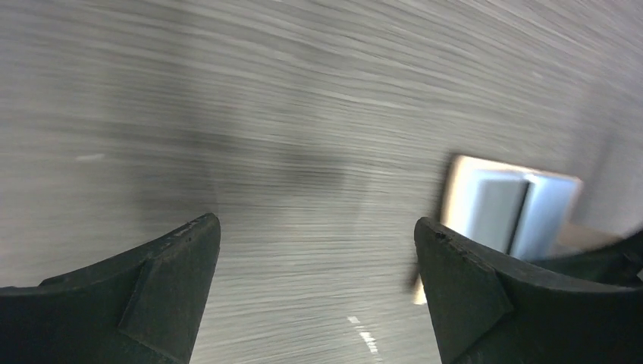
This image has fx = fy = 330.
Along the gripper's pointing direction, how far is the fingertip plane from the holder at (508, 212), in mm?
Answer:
Approx. 54 mm.
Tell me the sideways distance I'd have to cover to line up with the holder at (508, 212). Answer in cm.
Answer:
Right: 13.9 cm.
